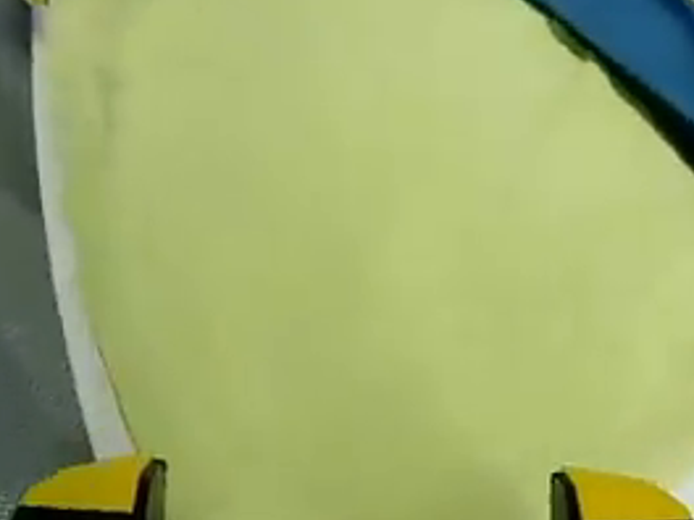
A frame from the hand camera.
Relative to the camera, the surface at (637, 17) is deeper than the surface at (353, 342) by 8.3 cm.
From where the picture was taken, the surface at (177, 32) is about 25.0 cm away.
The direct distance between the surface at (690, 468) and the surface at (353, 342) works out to 11.8 cm.
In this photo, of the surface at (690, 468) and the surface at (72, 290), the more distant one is the surface at (72, 290).
